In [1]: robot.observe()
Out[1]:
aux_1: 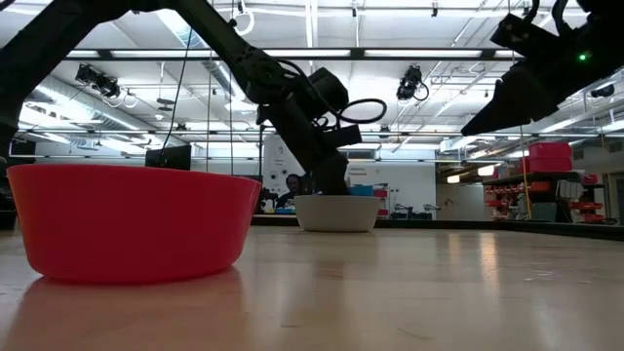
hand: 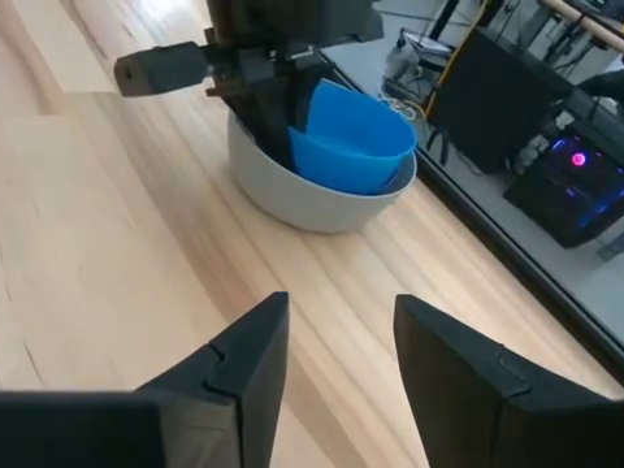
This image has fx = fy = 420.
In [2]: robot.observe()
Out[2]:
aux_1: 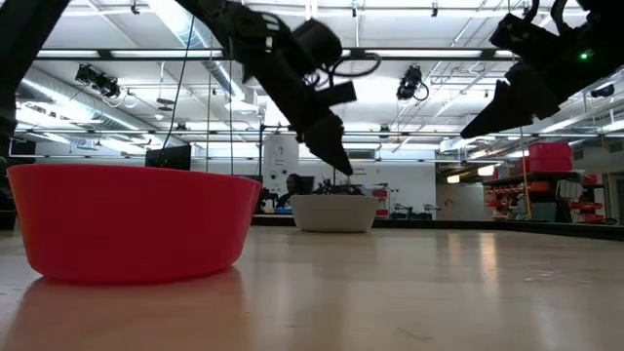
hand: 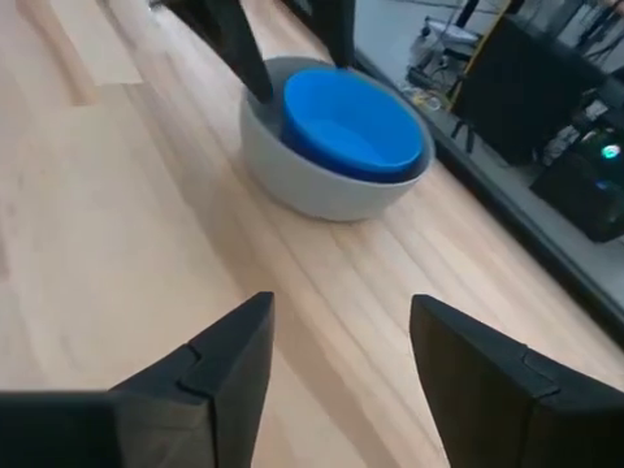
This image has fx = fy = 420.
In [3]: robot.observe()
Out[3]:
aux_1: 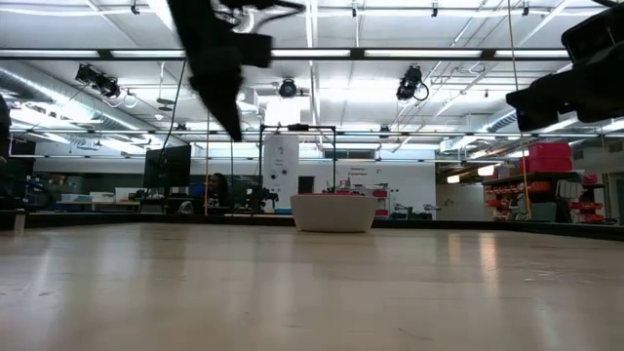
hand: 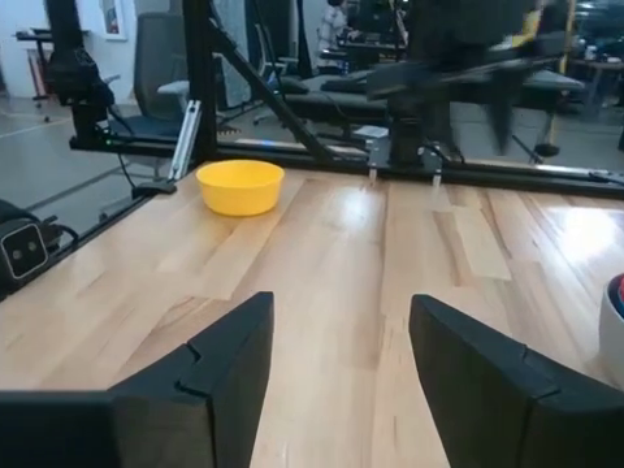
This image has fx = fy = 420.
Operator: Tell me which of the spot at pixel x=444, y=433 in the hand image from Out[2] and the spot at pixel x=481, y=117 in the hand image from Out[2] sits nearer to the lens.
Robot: spot at pixel x=444, y=433 in the hand image from Out[2]
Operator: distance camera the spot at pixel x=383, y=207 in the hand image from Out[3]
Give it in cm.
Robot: 62.5
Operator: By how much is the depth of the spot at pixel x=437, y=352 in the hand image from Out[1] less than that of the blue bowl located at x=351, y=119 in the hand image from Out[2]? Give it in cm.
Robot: 30.4
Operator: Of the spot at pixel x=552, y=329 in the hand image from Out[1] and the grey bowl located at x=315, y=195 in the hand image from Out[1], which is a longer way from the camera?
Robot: spot at pixel x=552, y=329 in the hand image from Out[1]
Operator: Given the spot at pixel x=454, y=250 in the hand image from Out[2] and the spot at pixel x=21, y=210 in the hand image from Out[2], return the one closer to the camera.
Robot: spot at pixel x=21, y=210 in the hand image from Out[2]
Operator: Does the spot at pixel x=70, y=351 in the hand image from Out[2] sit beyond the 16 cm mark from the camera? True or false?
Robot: True
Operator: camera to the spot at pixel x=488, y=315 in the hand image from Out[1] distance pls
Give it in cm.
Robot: 35.7
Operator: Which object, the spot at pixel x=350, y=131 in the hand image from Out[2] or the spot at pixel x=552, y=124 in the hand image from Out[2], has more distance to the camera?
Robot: spot at pixel x=552, y=124 in the hand image from Out[2]
